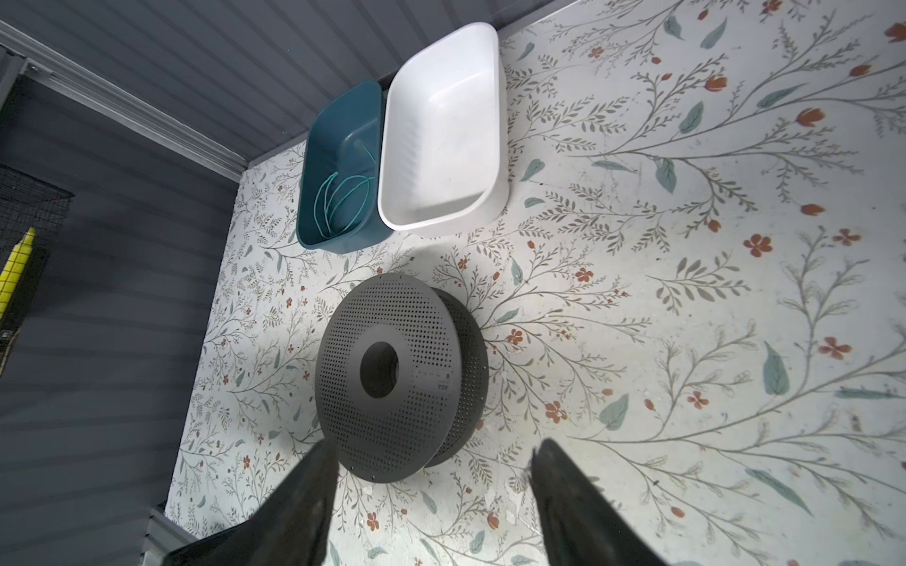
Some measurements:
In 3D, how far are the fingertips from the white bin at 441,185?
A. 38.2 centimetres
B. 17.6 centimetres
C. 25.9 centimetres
A
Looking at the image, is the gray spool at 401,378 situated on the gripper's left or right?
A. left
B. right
A
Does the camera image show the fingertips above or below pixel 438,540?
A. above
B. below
A
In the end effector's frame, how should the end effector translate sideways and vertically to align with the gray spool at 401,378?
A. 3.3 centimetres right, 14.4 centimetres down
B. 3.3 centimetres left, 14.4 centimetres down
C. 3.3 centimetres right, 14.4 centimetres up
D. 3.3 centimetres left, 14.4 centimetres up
B
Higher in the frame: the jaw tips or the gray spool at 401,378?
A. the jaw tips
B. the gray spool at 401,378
B
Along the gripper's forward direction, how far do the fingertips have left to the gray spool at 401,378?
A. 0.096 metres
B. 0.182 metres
B
